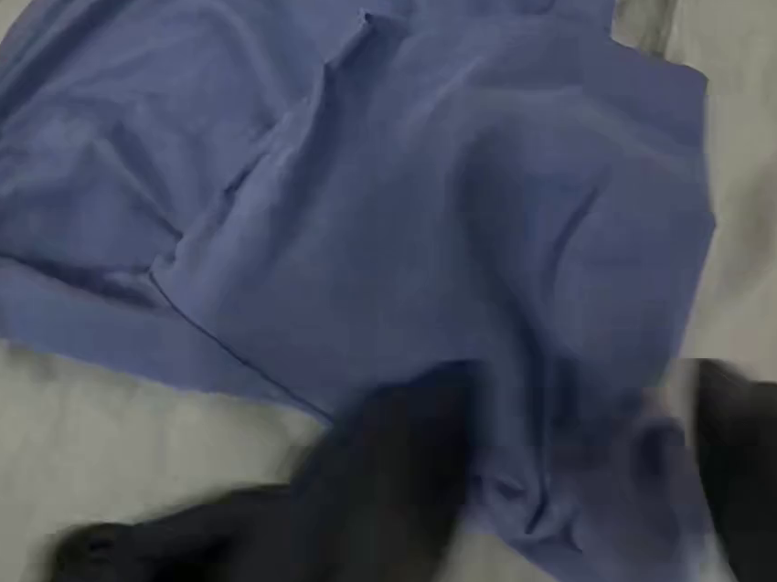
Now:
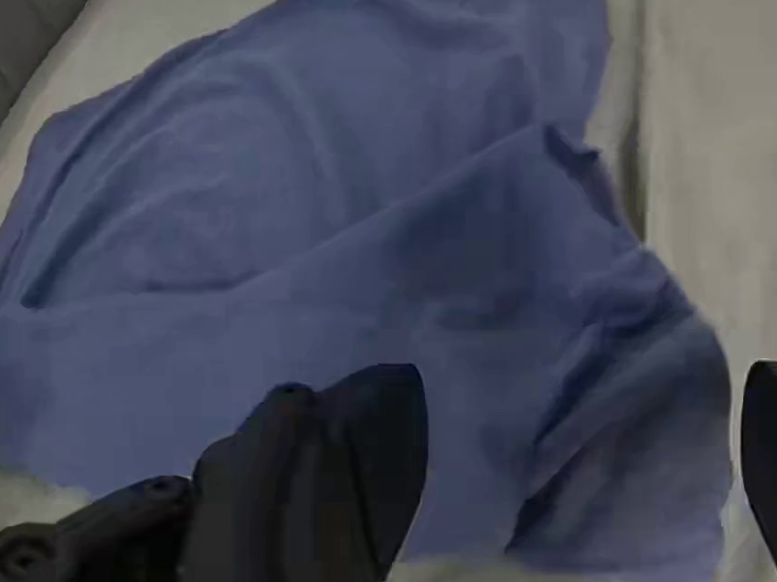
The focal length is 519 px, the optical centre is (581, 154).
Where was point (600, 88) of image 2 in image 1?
out of view
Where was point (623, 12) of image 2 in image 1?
out of view
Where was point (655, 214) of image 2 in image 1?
[683, 5]
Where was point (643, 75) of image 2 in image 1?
out of view
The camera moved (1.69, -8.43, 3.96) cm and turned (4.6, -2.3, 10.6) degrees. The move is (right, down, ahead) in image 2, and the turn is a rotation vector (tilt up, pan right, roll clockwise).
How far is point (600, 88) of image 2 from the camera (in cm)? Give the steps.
Same point in image 1: out of view, so can't triangulate
Depth: about 24.9 cm
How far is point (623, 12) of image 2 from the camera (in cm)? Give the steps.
Same point in image 1: out of view, so can't triangulate
Depth: about 28.5 cm
